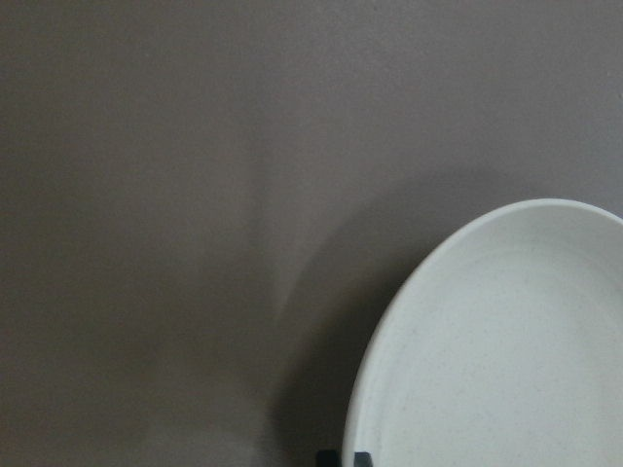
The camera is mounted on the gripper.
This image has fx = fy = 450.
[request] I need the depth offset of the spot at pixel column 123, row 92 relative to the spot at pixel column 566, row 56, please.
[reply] -7.3 cm
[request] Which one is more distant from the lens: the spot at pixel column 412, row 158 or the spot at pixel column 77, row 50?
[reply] the spot at pixel column 412, row 158
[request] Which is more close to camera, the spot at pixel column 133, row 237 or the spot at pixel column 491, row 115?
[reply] the spot at pixel column 133, row 237
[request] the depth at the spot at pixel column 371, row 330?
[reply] 18.3 cm
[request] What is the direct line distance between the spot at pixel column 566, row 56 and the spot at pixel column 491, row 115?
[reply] 5.8 cm
